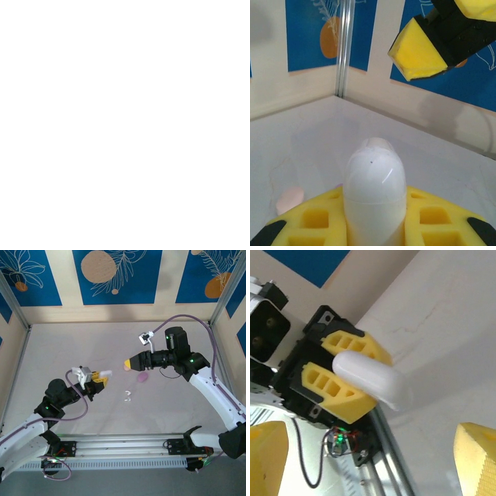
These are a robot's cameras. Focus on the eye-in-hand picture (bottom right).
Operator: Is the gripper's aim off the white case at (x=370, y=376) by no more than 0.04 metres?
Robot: Yep.
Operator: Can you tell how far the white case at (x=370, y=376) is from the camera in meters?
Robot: 0.175 metres.
